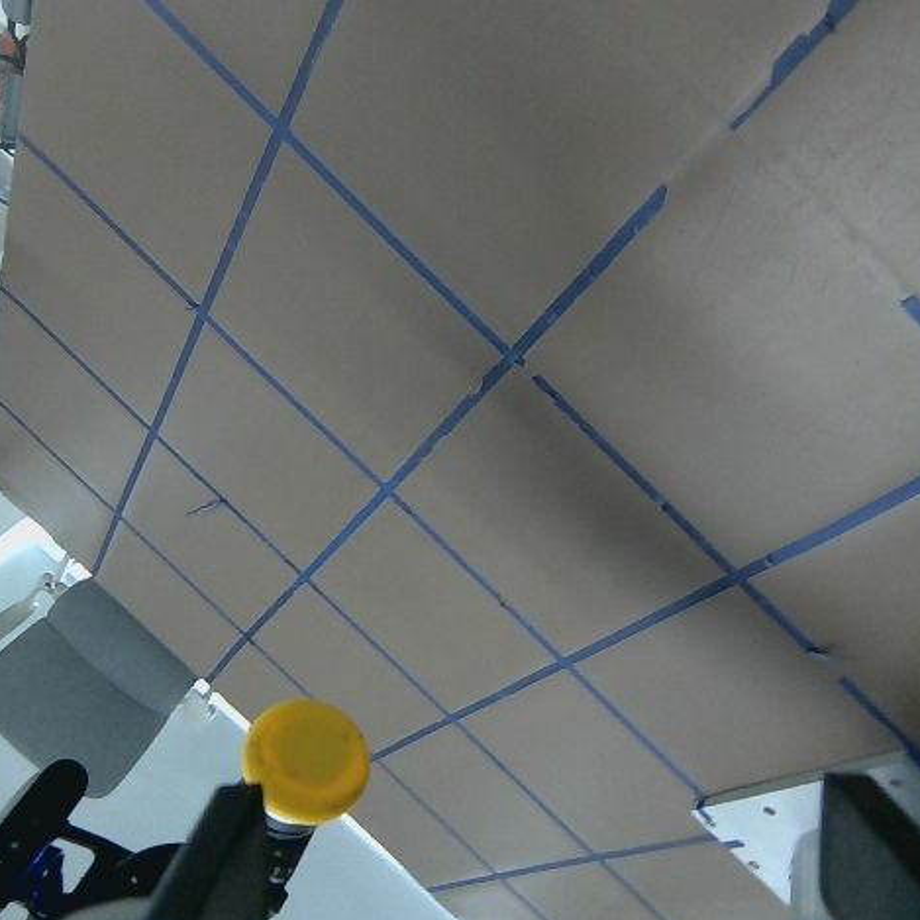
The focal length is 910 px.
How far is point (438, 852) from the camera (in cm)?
133.6
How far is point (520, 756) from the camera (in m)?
1.035
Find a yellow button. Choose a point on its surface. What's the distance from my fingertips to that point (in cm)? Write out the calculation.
Where the fingertips would meet: at (539, 805), depth: about 16.0 cm
Yellow button: at (306, 756), depth: about 33.5 cm
Forward = object depth - fingertip depth = 33.5 - 16.0 = 17.5 cm
Right of the fingertips: about -7.4 cm
Down from the fingertips: about 4.8 cm
Straight-line distance = sqrt(forward^2 + right^2 + down^2) = sqrt(17.5^2 + (-7.4)^2 + 4.8^2) = 19.6 cm
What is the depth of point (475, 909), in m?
1.386
